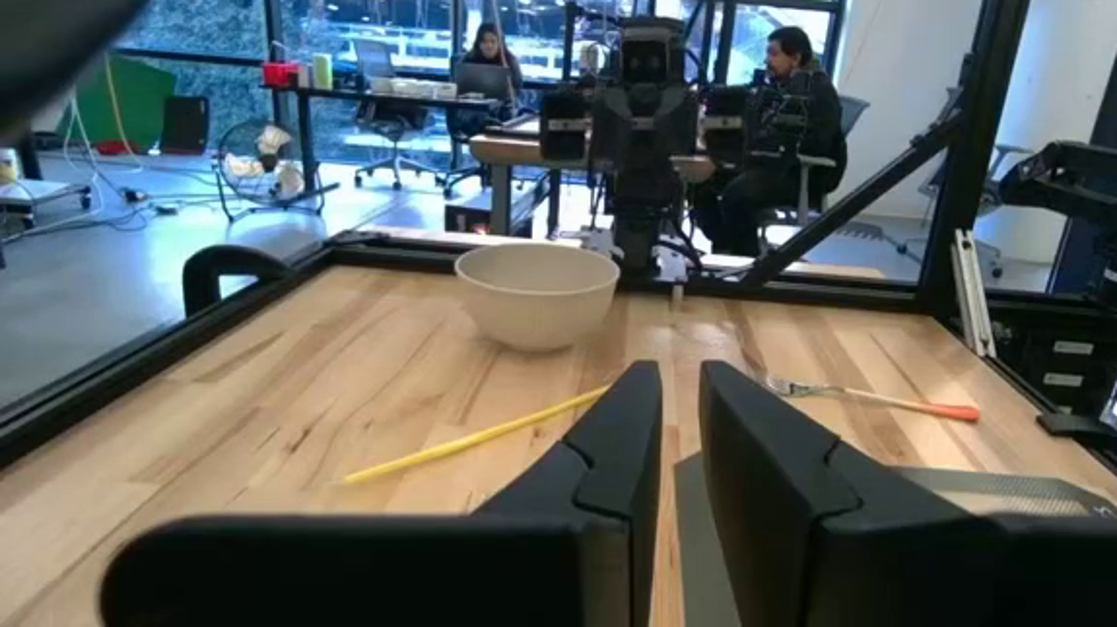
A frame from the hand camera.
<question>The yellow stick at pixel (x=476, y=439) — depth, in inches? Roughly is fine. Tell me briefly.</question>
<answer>The distance between the lens and the yellow stick at pixel (x=476, y=439) is 17 inches.</answer>
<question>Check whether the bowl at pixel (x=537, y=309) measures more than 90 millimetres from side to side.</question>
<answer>yes</answer>
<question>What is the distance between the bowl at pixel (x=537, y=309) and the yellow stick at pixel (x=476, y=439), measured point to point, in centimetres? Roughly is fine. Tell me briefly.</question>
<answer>Straight-line distance, the bowl at pixel (x=537, y=309) to the yellow stick at pixel (x=476, y=439): 14 centimetres.</answer>
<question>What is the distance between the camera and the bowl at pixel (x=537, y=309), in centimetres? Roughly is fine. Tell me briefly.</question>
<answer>The distance between the lens and the bowl at pixel (x=537, y=309) is 54 centimetres.</answer>
